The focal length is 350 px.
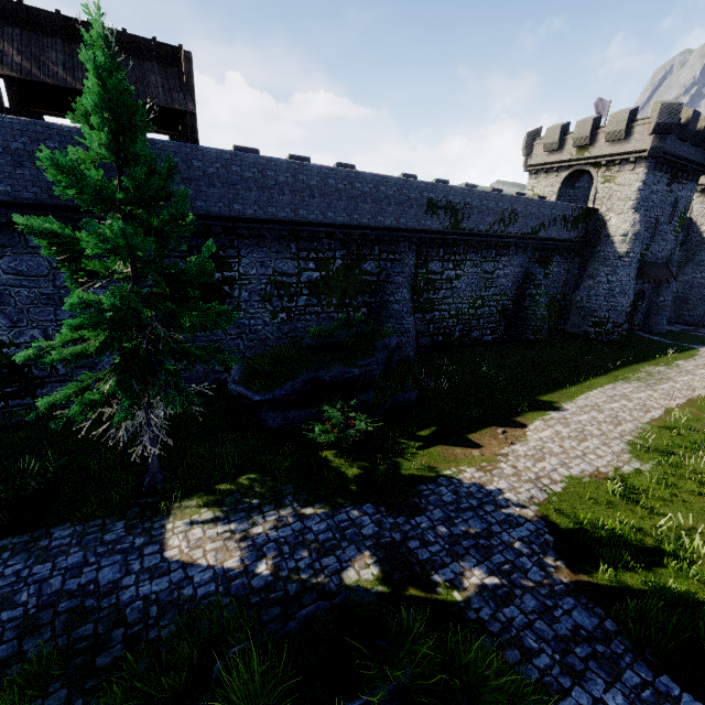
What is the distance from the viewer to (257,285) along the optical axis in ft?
56.8

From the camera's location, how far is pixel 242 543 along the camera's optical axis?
8461mm

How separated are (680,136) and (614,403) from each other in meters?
22.8

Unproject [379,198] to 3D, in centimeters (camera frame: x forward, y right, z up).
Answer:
(1862, 143, 812)

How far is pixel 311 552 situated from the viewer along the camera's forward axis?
8.28 meters

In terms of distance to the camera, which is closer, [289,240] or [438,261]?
[289,240]

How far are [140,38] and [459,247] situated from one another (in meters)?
18.7

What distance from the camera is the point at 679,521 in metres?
9.84

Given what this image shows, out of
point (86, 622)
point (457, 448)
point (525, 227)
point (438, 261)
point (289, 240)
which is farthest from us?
point (525, 227)

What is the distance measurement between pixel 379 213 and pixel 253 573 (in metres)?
17.0

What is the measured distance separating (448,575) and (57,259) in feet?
37.6

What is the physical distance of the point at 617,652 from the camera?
660cm

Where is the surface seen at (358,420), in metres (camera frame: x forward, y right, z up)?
(12.45, 0.21, -2.39)

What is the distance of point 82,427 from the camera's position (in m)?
13.1

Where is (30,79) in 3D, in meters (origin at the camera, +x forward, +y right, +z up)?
(11.20, -10.24, 8.66)

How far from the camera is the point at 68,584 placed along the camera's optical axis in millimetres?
7375

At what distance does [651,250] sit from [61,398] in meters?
40.2

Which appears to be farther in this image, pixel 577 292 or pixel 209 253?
pixel 577 292

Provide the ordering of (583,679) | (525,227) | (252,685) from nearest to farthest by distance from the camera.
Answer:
(252,685) → (583,679) → (525,227)

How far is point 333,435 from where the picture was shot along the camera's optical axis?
1161 cm

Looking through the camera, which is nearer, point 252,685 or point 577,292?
point 252,685

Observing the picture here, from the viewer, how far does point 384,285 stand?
824 inches

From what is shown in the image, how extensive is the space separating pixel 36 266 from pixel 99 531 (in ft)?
33.9
